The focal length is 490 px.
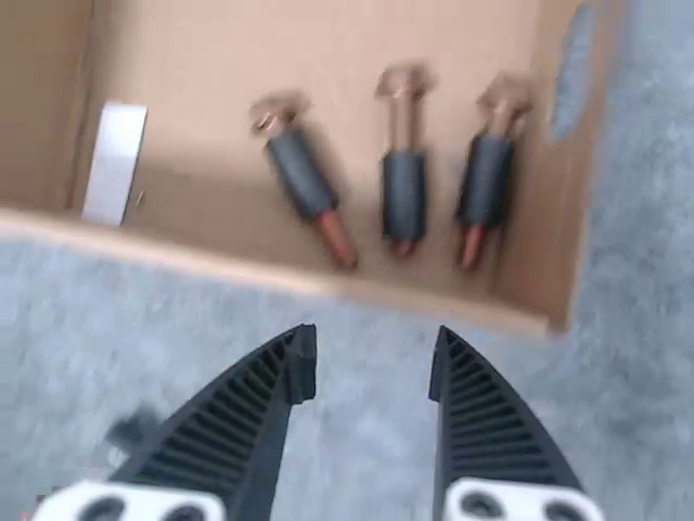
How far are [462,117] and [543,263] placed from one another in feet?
0.254

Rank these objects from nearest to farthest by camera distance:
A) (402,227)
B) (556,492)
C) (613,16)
(556,492)
(613,16)
(402,227)

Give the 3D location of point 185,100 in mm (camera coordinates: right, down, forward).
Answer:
(-72, -68, 207)

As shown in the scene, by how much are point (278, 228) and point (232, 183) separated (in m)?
0.027

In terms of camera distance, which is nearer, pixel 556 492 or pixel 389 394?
pixel 556 492

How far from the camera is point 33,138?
180 millimetres

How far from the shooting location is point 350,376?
207mm

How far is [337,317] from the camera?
0.679ft

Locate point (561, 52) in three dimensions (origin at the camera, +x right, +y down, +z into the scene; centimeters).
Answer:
(7.7, -7.9, 18.5)

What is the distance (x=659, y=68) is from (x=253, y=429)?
21.6 cm

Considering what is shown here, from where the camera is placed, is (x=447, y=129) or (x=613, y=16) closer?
(x=613, y=16)

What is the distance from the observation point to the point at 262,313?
20.8 cm

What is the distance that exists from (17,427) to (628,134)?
286mm

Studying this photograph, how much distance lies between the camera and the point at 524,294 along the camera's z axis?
0.172 meters

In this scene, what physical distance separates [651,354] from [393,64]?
0.162 m

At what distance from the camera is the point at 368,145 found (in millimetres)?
206

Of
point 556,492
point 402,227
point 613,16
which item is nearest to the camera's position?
point 556,492

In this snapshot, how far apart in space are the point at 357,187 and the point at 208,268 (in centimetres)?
8.5

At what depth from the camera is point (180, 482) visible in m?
0.080

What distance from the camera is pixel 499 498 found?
0.243 ft

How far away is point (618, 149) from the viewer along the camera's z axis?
20.5 centimetres

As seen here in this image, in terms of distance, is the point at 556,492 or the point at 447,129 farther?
the point at 447,129

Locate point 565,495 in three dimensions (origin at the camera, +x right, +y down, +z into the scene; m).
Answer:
(0.032, 0.036, 0.075)
